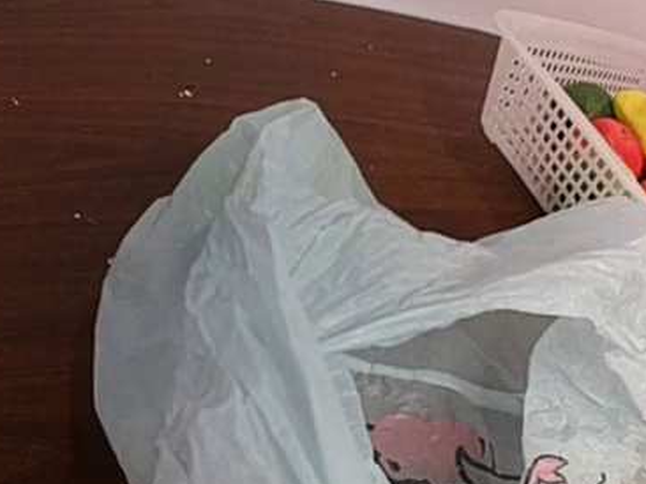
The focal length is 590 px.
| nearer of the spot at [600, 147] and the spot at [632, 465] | The spot at [632, 465] |
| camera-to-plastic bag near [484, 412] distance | 12 inches |
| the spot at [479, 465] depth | 11 inches |
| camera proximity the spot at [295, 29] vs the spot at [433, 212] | The spot at [433, 212] |
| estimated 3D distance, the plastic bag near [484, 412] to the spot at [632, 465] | 3 inches |
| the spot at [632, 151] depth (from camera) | 19 inches |
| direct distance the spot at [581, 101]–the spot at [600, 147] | 7 inches |
